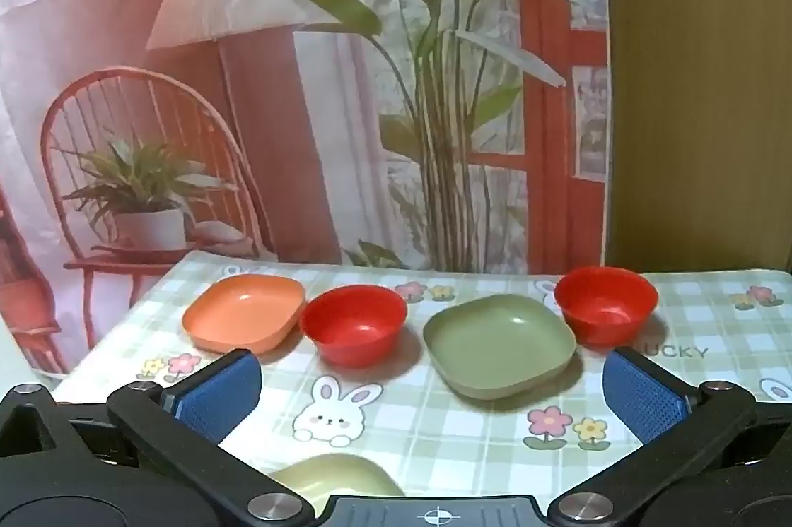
the red bowl near (351,326) measured width: 11 centimeters
deeper object, the green plate near (493,347) vs the orange plate near (249,309): the orange plate
